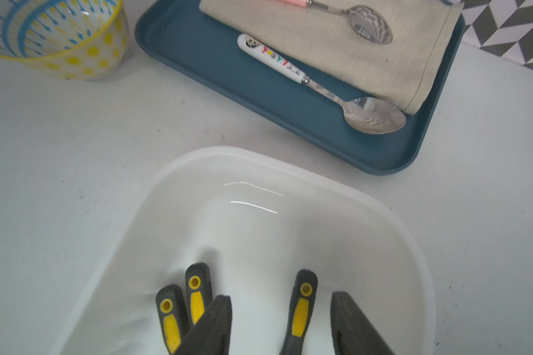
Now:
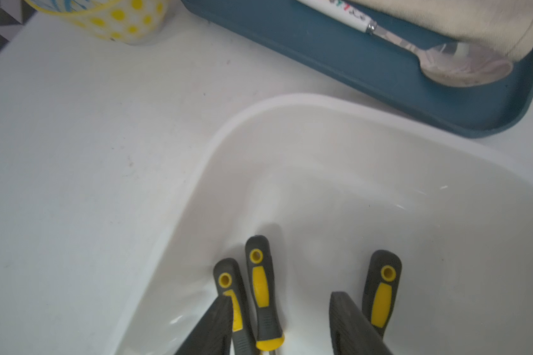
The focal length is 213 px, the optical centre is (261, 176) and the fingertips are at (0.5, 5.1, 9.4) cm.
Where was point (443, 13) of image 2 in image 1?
[358, 74]
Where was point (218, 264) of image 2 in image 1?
[161, 291]
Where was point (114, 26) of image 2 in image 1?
[69, 69]
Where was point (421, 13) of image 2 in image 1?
[343, 73]
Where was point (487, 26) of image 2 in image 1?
[389, 87]
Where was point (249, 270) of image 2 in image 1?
[188, 296]
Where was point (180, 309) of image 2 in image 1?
[120, 337]
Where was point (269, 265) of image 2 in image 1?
[207, 290]
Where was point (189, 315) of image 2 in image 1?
[129, 342]
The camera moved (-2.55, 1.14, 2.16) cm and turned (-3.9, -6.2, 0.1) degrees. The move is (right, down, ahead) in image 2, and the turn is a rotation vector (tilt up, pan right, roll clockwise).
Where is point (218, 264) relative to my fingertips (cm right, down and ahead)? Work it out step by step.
In image 1: (161, 291)
Lens distortion: small
With the camera's turn undone = (161, 291) rotated by (3.9, 6.2, -0.1) degrees = (191, 269)
Disparity in x = 191 − 218 = -27 px
Pixels from centre = 191 − 261 = -70 px
Depth = (focal length × move right − pixels from centre × move ahead) ÷ disparity = (213 × (-2.55) − (-70) × 2.16) ÷ (-27) = (-543.15 − (-151.2)) ÷ (-27) = -391.95 ÷ (-27) = 14.5 cm
Right of the camera ≈ -2.9 cm
Down from the camera ≈ 5.6 cm
From the fingertips = (right, down, depth) − fingertips = (-2.9, 5.6, 14.5) − (0.5, 5.1, 9.4) = (-3.4, 0.5, 5.1) cm
Between the fingers? no
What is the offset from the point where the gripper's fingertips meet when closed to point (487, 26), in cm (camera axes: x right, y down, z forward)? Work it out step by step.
In image 1: (389, 87)
Lens distortion: small
With the camera's turn undone = (389, 87) rotated by (3.9, 6.2, -0.1) degrees = (428, 61)
Disparity in x = 428 − 487 = -59 px
Pixels from centre = 428 − 261 = 167 px
Depth = (focal length × move right − pixels from centre × move ahead) ÷ disparity = (213 × (-2.55) − 167 × 2.16) ÷ (-59) = (-543.15 − 360.72) ÷ (-59) = -903.87 ÷ (-59) = 15.3 cm
Right of the camera ≈ 16.2 cm
Down from the camera ≈ -10.2 cm
From the fingertips = (right, down, depth) − fingertips = (16.2, -10.2, 15.3) − (0.5, 5.1, 9.4) = (15.7, -15.3, 5.9) cm
Between the fingers? no
